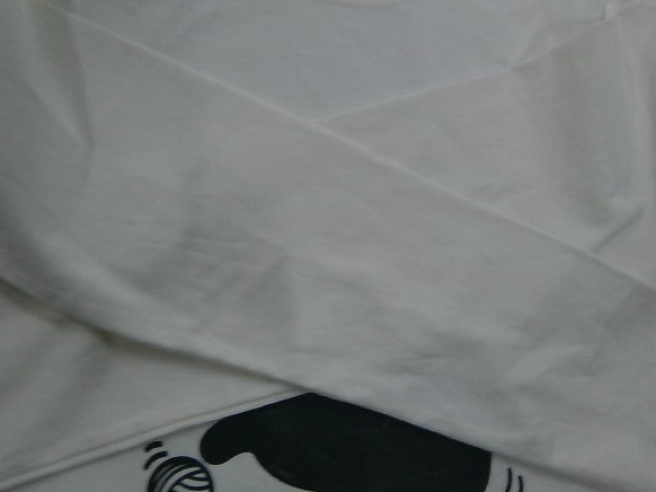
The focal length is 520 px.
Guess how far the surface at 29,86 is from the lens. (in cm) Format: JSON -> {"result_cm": 27.1}
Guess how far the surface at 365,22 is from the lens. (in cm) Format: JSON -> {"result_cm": 31.6}
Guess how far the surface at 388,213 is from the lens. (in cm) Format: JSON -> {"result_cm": 28.8}
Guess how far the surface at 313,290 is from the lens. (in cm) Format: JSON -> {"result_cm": 27.3}
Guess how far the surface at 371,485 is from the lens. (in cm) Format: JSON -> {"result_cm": 25.9}
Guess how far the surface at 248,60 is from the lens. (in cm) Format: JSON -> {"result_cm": 29.6}
